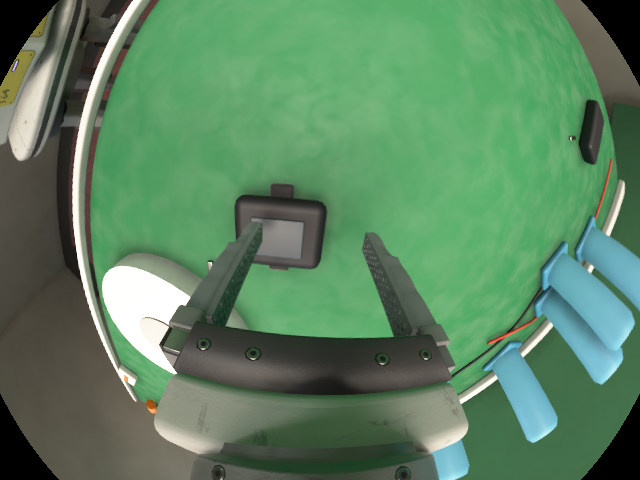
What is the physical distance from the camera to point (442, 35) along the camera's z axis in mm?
118

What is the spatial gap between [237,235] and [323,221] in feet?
0.267

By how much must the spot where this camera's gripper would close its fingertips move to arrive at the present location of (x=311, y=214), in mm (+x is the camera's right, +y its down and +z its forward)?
(-2, -19, 13)

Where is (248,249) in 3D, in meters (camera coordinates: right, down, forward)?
(-0.044, 0.006, 0.126)

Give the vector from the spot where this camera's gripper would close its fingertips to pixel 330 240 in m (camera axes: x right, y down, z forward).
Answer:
(0.016, 0.003, 0.049)

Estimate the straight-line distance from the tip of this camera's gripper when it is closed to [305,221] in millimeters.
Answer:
22

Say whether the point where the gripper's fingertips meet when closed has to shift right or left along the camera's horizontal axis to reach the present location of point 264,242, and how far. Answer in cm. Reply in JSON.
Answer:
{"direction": "left", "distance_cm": 4.5}

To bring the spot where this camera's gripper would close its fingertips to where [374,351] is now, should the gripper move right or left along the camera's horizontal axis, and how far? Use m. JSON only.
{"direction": "right", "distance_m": 0.021}

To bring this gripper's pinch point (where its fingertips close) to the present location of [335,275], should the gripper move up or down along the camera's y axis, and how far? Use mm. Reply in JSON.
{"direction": "down", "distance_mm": 42}

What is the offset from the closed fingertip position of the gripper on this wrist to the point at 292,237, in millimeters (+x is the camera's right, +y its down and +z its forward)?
(-19, 1, 19)

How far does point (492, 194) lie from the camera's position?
19.5 cm

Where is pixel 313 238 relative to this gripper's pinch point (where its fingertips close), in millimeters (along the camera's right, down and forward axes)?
(-1, 1, 23)

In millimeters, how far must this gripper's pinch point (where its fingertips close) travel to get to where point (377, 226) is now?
77

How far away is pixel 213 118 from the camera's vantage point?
0.159 m

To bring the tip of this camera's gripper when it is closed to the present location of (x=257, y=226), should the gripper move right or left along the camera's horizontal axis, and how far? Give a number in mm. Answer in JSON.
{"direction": "left", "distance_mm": 41}

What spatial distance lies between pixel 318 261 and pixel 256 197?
0.084m

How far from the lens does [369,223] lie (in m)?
0.210

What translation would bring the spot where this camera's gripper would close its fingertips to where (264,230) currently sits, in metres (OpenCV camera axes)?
(-0.044, -0.006, 0.015)

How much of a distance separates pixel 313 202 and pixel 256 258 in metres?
0.077

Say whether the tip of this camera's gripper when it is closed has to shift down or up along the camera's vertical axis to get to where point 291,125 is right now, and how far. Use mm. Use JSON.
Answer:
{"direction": "up", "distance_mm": 97}
